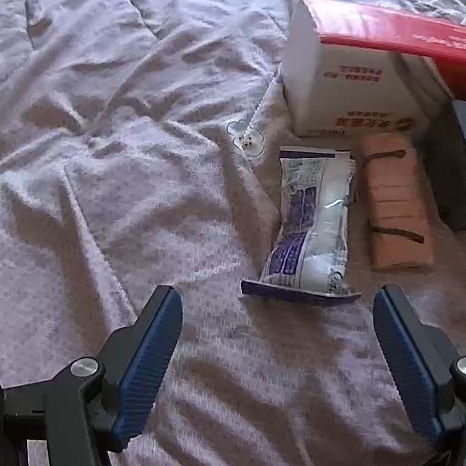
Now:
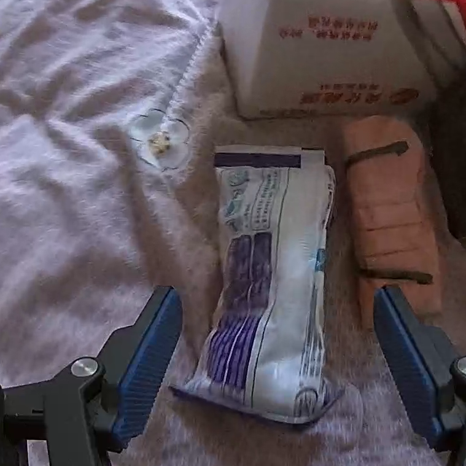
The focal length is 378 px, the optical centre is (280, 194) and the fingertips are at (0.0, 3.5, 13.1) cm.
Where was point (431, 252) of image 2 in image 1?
[423, 221]
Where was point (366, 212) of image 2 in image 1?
[376, 191]
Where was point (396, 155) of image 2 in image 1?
[398, 158]
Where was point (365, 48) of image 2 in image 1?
[375, 86]
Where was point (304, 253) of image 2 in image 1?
[336, 196]
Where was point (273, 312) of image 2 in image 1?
[316, 227]
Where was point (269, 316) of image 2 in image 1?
[313, 229]
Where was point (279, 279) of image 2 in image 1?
[320, 210]
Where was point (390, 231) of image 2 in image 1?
[393, 203]
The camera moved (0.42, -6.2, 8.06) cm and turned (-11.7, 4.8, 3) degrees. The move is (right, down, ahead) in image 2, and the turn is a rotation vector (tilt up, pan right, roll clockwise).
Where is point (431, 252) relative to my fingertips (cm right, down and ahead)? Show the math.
In image 1: (423, 221)
Lens distortion: significant, but it mostly cancels in the depth
With the camera's turn undone = (423, 221) rotated by (11.7, -4.8, -3) degrees = (388, 137)
Disparity in y = 137 - 252 = -115 px
Pixels from centre = 137 - 194 = -57 px
Depth = (focal length * move down - pixels from centre * move ahead) / disparity = (378 * (-6.2) - (-57) * 8.06) / (-115) = (-2343.6 - (-459.42)) / (-115) = -1884.18 / (-115) = 16.4 cm
Right of the camera ~ 7.0 cm
Down from the camera ~ 2.7 cm
From the fingertips = (right, down, depth) - fingertips = (7.0, 2.7, 16.4) - (0.0, 3.5, 13.1) = (7.0, -0.8, 3.3) cm
Between the fingers? no
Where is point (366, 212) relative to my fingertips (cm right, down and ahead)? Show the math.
In image 1: (376, 191)
Lens distortion: small
With the camera's turn undone = (376, 191) rotated by (11.7, -4.8, -3) degrees = (342, 109)
Disparity in y = 109 - 212 = -103 px
Pixels from centre = 109 - 194 = -85 px
Depth = (focal length * move down - pixels from centre * move ahead) / disparity = (378 * (-6.2) - (-85) * 8.06) / (-103) = (-2343.6 - (-685.1)) / (-103) = -1658.5 / (-103) = 16.1 cm
Right of the camera = (x - centre x) * depth / focal length = (366 - 280) * 16.1 / 378 = 3.7 cm
Down from the camera = (y - centre y) * depth / focal length = (212 - 194) * 16.1 / 378 = 0.8 cm
From the fingertips = (right, down, depth) - fingertips = (3.7, 0.8, 16.1) - (0.0, 3.5, 13.1) = (3.7, -2.7, 3.0) cm
Between the fingers? no
